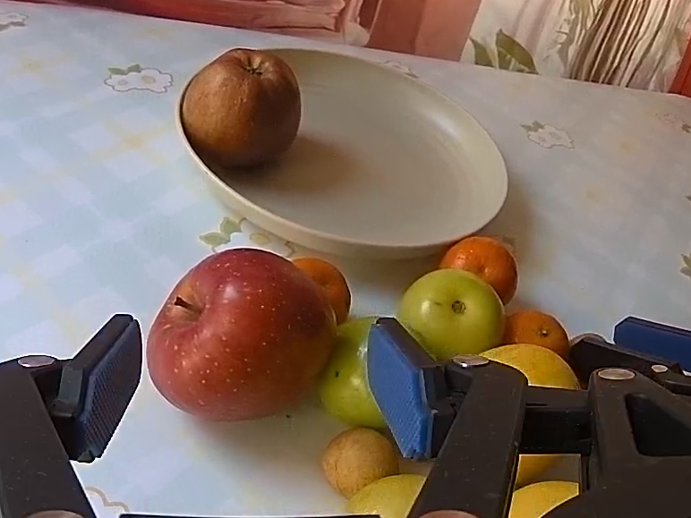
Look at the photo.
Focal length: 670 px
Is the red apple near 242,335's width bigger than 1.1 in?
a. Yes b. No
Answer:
a
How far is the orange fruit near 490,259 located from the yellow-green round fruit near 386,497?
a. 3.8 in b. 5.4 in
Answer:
b
